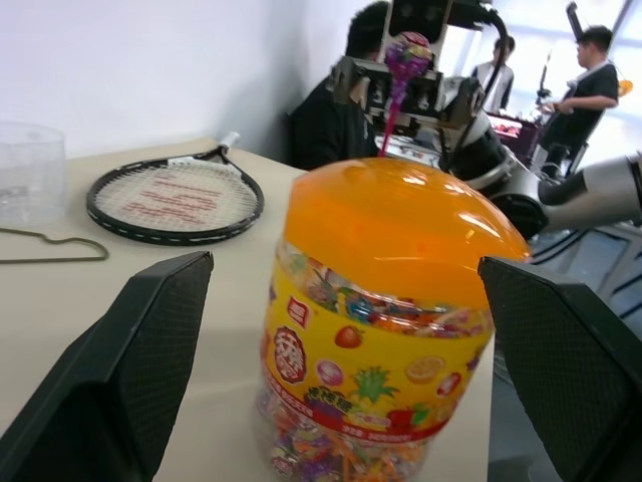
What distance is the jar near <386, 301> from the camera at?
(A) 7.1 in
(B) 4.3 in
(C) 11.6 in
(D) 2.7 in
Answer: A
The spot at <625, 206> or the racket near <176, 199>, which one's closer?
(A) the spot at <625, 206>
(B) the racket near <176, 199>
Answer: A
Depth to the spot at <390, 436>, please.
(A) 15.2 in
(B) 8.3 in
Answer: B
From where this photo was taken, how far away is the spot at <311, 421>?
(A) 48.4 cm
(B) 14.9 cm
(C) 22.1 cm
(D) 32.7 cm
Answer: C
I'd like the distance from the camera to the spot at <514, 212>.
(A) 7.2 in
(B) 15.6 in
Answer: B
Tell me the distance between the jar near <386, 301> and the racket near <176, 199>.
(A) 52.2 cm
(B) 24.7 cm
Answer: A
